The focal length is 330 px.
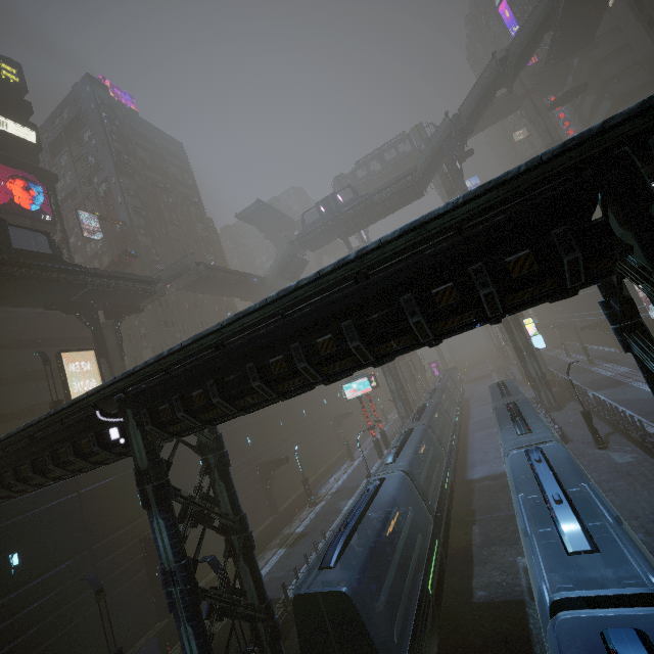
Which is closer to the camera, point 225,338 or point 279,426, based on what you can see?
point 225,338

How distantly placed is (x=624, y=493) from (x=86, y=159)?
64.9 metres

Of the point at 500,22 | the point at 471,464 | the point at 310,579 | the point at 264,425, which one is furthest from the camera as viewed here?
the point at 500,22

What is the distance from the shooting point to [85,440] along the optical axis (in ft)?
35.1

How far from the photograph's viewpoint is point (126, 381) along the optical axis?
9375mm

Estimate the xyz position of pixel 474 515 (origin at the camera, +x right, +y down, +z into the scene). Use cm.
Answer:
(945, 1207, 2094)

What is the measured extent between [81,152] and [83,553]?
51.9 metres

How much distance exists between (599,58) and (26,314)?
7591 centimetres

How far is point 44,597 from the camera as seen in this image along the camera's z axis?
53.2 feet

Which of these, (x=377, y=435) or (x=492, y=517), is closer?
(x=492, y=517)

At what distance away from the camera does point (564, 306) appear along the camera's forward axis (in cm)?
6319

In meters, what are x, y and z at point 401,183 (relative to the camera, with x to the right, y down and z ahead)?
(9.15, -17.74, 40.41)

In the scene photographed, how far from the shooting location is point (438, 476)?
22578mm

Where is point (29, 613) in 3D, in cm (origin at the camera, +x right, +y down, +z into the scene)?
(-1411, 1358, 1549)

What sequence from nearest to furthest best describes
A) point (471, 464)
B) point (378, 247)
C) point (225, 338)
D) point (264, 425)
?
point (378, 247) → point (225, 338) → point (471, 464) → point (264, 425)

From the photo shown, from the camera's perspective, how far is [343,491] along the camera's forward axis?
101ft

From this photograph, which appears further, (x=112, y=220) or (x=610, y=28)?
(x=610, y=28)

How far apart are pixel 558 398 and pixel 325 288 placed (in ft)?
124

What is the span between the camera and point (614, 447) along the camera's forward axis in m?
20.7

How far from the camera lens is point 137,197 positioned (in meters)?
45.4

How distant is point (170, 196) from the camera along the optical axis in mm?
51594

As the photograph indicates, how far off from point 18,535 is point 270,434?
21.4m

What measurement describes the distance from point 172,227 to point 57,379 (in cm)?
2811
